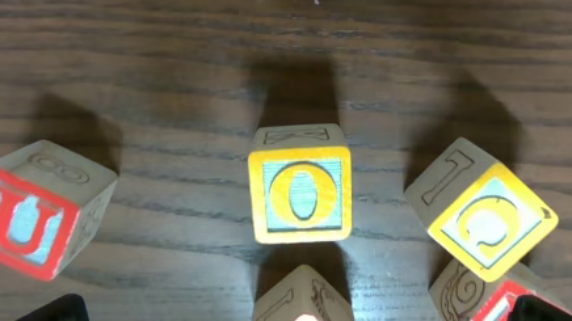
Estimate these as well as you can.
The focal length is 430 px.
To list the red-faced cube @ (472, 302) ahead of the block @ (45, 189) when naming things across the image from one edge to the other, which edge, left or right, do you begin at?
Right
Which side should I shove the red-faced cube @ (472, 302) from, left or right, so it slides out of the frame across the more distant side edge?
Right
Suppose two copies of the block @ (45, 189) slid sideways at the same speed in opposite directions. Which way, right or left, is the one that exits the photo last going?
Right
